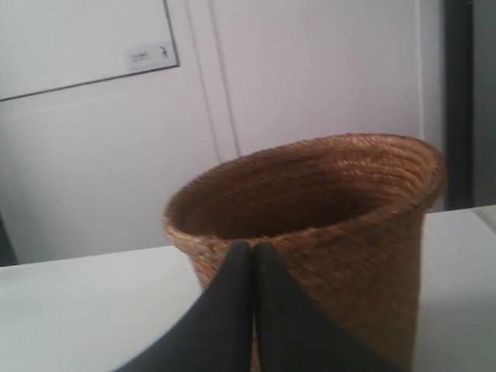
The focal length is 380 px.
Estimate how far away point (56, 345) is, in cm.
58.0
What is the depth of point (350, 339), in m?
0.070
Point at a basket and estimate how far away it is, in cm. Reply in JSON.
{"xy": [339, 203], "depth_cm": 47.6}
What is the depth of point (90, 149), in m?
1.237
